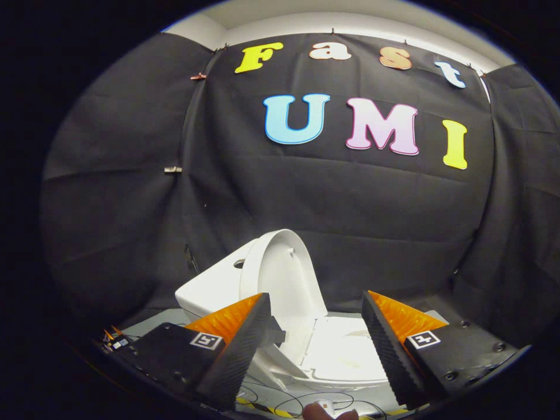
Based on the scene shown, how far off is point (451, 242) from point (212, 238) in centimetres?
147.6

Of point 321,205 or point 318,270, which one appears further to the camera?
point 318,270

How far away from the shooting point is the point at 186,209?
1.119 m

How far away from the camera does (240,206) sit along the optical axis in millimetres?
1048

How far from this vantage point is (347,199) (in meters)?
0.854

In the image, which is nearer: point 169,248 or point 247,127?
point 247,127

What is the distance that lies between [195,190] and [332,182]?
81.8 cm

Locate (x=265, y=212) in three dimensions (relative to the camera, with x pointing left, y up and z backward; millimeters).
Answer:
(80, -16, -1002)

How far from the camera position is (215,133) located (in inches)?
38.18

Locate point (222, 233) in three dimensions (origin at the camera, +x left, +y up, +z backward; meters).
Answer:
(0.369, -0.166, -1.144)

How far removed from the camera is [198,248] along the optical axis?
1.194 metres

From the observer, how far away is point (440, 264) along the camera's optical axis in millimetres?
757

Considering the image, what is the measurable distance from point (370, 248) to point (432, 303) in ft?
2.606

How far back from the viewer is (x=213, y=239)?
118.1 centimetres

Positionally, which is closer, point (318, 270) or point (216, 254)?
point (318, 270)

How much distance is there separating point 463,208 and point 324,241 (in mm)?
823

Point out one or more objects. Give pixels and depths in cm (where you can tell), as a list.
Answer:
- tank (212,286)
- seat (342,350)
- toilet (290,327)
- floor (290,402)
- black cloth wall (349,204): 85.6 cm

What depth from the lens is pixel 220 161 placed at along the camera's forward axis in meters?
1.011
